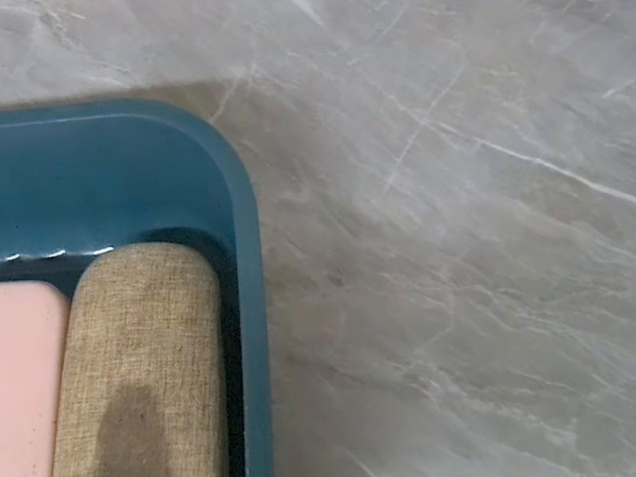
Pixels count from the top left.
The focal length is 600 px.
Input: distance from camera to pixel (13,249), in mm? Format: JSON
Output: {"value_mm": 264}
Input: Does pixel (70,134) appear closer to the camera than pixel (315,317) in this picture? Format: JSON
Output: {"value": true}
Input: Can you tell me whether pixel (89,131) or pixel (387,247) is closer to the camera? Format: JSON
Output: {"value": "pixel (89,131)"}
